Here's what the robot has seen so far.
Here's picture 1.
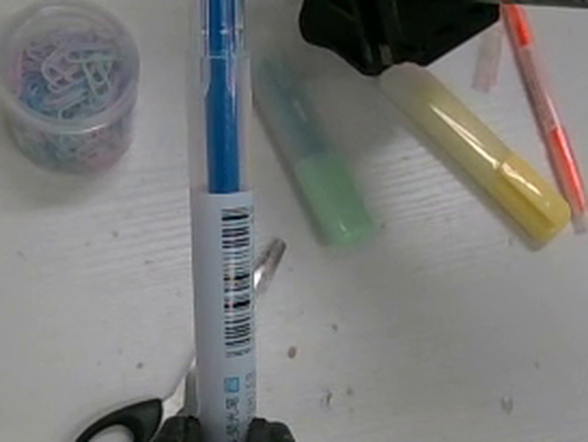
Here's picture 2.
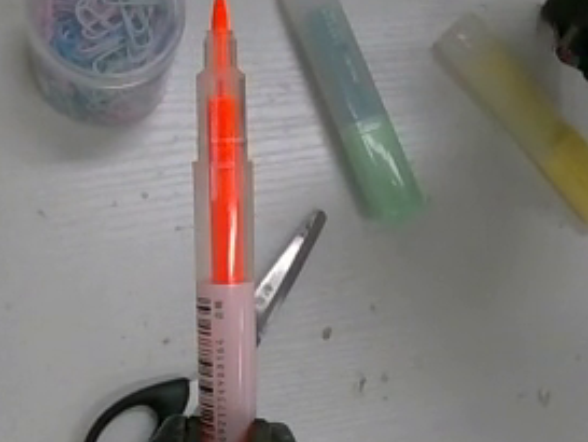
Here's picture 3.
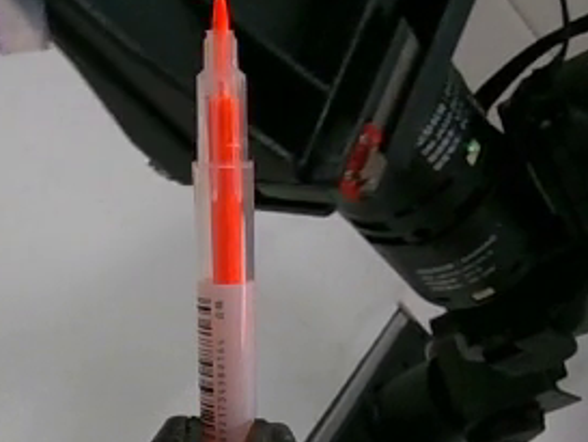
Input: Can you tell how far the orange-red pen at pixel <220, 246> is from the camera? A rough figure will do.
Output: Approx. 134 millimeters.
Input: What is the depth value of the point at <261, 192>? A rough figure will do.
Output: Approx. 223 millimeters.
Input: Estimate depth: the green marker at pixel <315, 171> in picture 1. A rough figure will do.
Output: Approx. 410 millimeters.
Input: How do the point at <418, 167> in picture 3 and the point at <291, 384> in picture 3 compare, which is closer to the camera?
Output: The point at <418, 167> in picture 3.
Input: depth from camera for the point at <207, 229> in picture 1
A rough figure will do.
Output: Approx. 128 millimeters.
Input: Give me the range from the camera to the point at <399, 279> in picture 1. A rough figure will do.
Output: Approx. 414 millimeters.
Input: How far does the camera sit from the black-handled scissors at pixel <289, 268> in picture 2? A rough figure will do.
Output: Approx. 370 millimeters.
